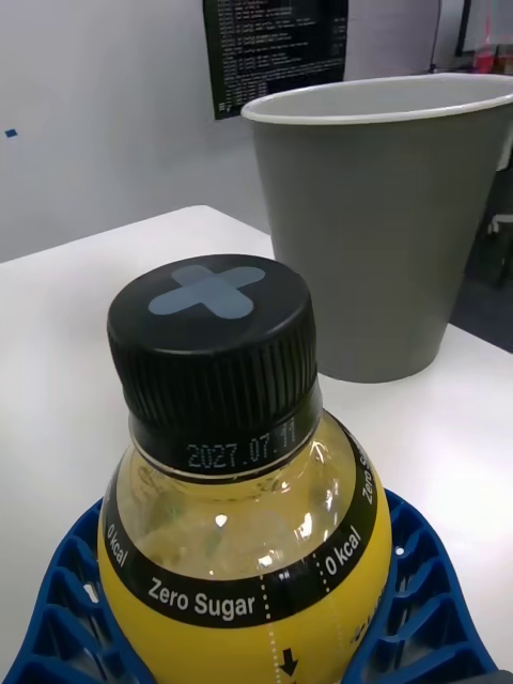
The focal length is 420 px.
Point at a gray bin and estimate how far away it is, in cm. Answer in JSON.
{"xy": [376, 247], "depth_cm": 30.1}
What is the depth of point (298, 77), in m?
1.456
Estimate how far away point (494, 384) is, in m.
0.377
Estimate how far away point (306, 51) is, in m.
1.428
